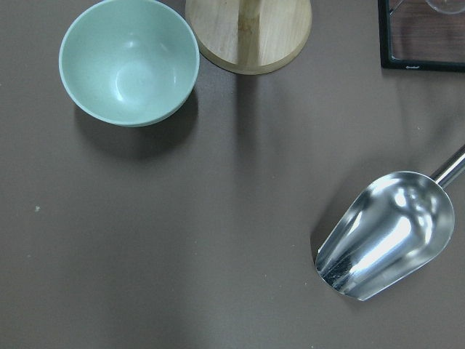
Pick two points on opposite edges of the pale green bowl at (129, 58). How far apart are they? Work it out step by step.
Actual span: about 13.3 cm
Opposite edges: (59, 63), (198, 63)
Span in the image = 198 - 59 = 139 px
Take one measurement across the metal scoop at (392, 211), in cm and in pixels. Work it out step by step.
Actual span: about 9.6 cm
Opposite edges: (373, 182), (426, 262)
Span in the image = sqrt((426 - 373)^2 + (262 - 182)^2) = 96 px
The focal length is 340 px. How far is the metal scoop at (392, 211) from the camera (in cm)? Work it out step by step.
Depth = focal length * actual span / span in the image = 340 * 9.6 / 96 = 34.0 cm
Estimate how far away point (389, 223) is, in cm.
35.5
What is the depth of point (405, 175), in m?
0.349
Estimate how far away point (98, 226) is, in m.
0.355
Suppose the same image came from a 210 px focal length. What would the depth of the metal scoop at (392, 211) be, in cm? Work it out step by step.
Depth = focal length * actual span / span in the image = 210 * 9.6 / 96 = 21.0 cm
